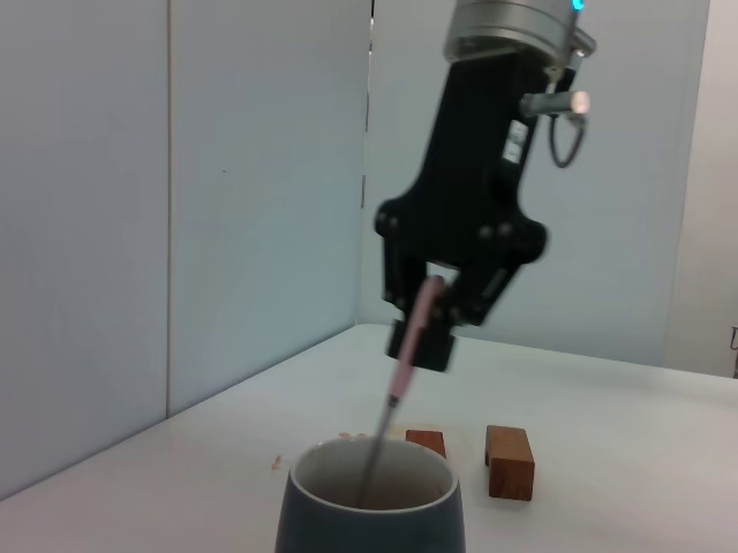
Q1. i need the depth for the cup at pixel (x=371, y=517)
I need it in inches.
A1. Around 11.4 in

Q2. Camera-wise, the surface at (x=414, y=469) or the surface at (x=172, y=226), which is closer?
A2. The surface at (x=414, y=469)

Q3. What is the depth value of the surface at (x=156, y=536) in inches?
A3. Around 17.0 in

